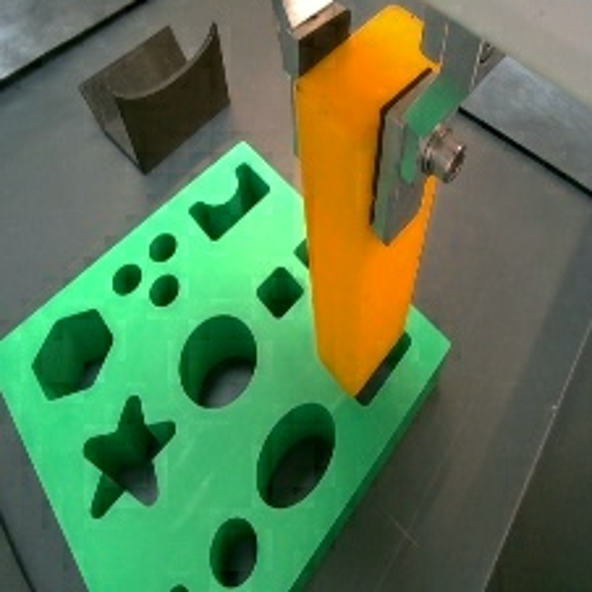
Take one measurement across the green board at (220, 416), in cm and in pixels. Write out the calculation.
Real size ≈ 23.0 cm
Edge pixels: (79, 279), (336, 529)
Apparent size = √((336 − 79)² + (529 − 279)²) = 359 px
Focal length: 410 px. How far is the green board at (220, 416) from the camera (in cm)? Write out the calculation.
Distance from the camera = focal length × real size ÷ apparent size = 410 × 23.0 ÷ 359 = 26.3 cm
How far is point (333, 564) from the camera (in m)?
0.27
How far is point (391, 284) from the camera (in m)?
0.19
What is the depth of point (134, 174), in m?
0.43
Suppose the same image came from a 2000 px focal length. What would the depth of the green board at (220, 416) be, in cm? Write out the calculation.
Distance from the camera = focal length × real size ÷ apparent size = 2000 × 23.0 ÷ 359 = 128.1 cm
